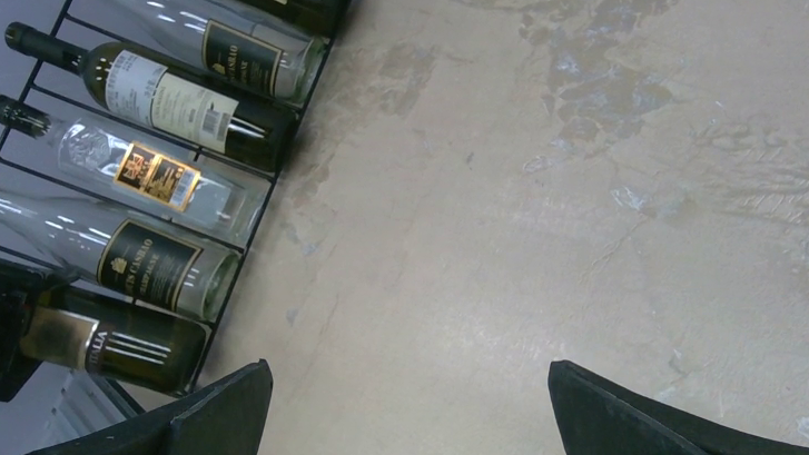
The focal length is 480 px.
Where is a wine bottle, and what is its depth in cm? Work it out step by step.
Position in the image: (128, 251)
Edges: (68, 267), (93, 200)
Size in the image = √((93 − 68)² + (267 − 200)²) = 72 px
Physical size ≈ 7.1 cm
Distance = focal length × physical size / size in the image = 480 × 7.1 / 72 = 47.3 cm
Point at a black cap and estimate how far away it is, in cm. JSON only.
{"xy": [36, 43], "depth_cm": 48.7}
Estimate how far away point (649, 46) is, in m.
0.360
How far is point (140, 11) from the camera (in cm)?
50.7
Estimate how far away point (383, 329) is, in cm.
41.8
